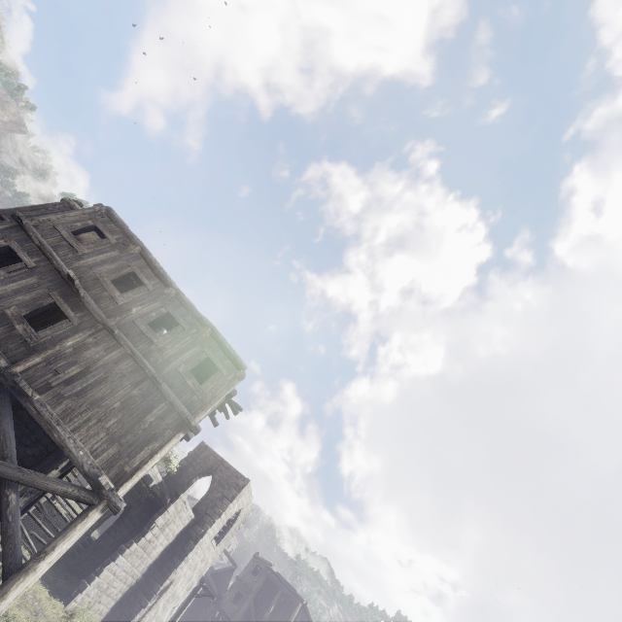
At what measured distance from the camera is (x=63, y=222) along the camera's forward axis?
1160 centimetres

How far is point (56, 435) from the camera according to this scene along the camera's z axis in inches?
346

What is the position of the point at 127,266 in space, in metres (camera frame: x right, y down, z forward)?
(-7.18, -1.73, 12.20)

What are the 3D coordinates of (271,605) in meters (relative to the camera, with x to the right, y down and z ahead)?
(-4.03, 30.17, 31.81)

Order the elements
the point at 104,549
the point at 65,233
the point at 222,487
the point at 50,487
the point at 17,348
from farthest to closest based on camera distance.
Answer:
the point at 222,487, the point at 104,549, the point at 65,233, the point at 17,348, the point at 50,487

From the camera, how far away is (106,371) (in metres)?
10.1

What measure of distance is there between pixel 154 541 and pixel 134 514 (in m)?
3.45

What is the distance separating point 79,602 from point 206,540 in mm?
8576

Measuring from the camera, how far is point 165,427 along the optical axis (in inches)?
408

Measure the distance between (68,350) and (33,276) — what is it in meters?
2.84

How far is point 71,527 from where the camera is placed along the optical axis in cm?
817

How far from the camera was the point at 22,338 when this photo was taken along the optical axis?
941 centimetres

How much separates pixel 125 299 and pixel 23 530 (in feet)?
40.8

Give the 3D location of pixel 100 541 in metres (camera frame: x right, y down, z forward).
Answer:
(-14.05, 15.41, 20.77)

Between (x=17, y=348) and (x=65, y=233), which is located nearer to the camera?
(x=17, y=348)

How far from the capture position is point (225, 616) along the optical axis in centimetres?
3366

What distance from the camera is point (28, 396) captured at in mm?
8812

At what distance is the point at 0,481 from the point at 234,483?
20.6 m

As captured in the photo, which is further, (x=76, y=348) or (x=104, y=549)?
(x=104, y=549)

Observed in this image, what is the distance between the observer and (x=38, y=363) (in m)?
9.30

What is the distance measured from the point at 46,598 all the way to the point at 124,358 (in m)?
14.7

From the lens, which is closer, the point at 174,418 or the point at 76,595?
the point at 174,418

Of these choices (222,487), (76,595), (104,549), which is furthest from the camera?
(222,487)
